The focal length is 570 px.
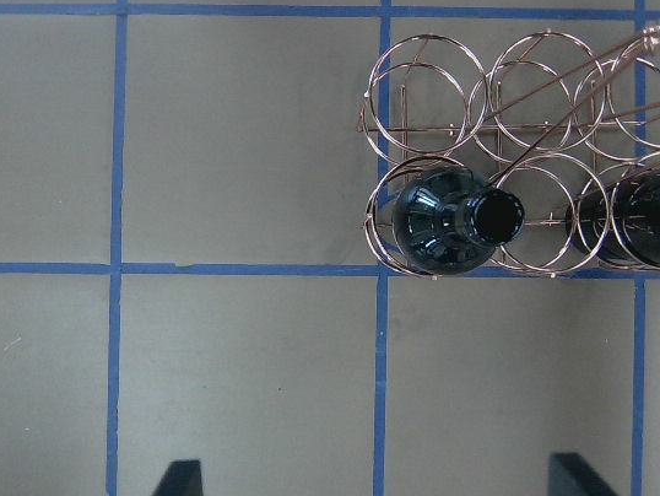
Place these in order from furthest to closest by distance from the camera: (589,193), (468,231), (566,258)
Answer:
(566,258)
(589,193)
(468,231)

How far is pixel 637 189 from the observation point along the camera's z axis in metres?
0.398

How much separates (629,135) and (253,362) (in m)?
0.391

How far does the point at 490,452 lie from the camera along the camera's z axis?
518 mm

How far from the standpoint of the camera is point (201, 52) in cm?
52.5

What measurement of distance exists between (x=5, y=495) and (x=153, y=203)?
0.302 metres

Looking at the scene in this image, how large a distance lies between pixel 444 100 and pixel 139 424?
41.0 centimetres

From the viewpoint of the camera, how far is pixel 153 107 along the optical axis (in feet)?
1.720

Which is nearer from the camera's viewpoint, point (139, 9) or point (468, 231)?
point (468, 231)

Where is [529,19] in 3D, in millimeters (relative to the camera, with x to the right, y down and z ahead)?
(185, -212, 528)

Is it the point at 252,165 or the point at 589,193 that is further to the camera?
the point at 252,165

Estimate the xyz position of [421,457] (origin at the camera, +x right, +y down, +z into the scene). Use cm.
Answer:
(8.4, 19.3, 51.8)

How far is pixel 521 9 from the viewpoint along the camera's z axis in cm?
52.8

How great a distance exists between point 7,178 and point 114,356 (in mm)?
191

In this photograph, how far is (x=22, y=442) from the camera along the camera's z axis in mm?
518

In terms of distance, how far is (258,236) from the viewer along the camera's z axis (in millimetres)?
522

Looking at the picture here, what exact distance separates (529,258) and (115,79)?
0.414m

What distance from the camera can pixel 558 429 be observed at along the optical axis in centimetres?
51.9

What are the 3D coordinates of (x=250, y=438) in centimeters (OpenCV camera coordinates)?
(-7.3, 17.6, 51.9)

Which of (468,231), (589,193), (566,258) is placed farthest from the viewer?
(566,258)

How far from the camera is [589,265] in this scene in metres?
0.520

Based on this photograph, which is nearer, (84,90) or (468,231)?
(468,231)

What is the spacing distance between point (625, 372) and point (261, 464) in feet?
1.134
